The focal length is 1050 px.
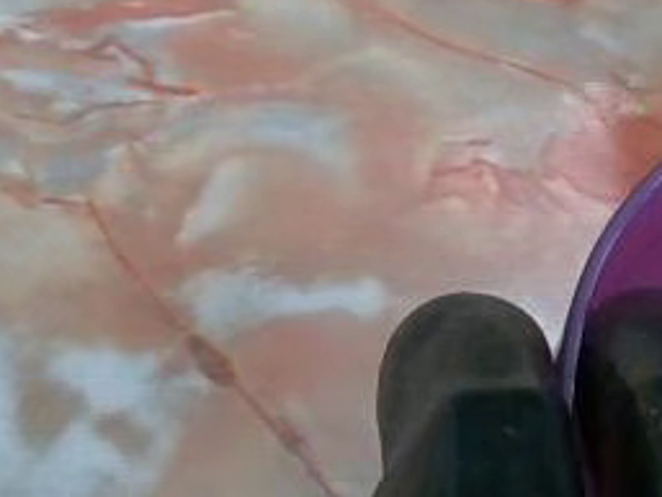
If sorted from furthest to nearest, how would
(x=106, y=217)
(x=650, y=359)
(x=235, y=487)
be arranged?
(x=106, y=217) → (x=235, y=487) → (x=650, y=359)

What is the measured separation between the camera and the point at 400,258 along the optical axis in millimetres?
203

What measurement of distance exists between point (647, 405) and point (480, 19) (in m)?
0.176

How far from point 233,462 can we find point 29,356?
44mm

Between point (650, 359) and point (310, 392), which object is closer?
point (650, 359)

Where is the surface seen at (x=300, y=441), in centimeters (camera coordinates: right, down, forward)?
(-0.5, 3.5, 18.3)

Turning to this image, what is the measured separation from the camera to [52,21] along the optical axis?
240mm

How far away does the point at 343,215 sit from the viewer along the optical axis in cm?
20.9

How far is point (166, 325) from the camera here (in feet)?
0.646

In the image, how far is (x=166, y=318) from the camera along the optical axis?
0.198m

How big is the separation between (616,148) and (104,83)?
111 millimetres

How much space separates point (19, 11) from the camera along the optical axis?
0.242 metres

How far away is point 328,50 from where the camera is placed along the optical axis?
0.762 ft

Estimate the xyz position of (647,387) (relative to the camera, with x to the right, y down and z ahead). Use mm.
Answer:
(23, 10, 73)

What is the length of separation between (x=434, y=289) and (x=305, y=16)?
7.6cm

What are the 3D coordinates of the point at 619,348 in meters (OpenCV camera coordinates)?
(0.024, 0.009, 0.085)

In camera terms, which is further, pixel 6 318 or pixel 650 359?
pixel 6 318

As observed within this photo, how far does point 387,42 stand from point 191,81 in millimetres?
44

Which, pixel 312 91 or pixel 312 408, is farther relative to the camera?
pixel 312 91

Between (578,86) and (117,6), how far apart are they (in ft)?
0.346

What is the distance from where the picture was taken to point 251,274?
0.663 ft

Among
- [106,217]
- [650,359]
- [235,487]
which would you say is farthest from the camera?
[106,217]

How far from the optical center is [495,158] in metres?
0.215
